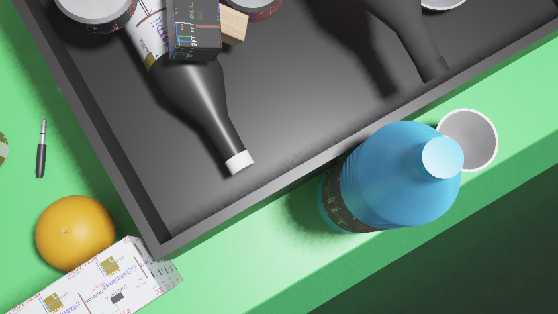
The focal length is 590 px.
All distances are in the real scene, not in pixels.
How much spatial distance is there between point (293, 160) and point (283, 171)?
0.059 ft

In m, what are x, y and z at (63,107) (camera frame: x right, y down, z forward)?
(-0.257, -0.060, 0.702)

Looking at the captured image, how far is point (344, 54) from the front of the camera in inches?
29.07

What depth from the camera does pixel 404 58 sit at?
0.744 m

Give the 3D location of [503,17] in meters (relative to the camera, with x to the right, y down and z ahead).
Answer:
(0.295, -0.182, 0.764)

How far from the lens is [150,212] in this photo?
600mm

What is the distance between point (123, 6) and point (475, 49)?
0.439 m

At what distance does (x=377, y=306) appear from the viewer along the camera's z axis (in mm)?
1062

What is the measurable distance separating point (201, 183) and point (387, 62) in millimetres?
278

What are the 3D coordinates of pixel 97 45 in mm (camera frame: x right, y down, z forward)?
(-221, -136, 715)

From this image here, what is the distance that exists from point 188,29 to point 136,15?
0.101 m

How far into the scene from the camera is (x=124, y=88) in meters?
0.709

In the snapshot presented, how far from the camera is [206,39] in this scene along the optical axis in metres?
0.587

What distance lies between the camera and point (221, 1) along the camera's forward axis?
0.719 m

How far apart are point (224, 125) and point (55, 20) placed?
0.255 meters

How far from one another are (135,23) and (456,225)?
1041 mm

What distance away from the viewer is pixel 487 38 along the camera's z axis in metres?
0.757

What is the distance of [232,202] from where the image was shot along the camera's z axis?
69.7 centimetres

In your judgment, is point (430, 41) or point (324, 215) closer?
point (430, 41)
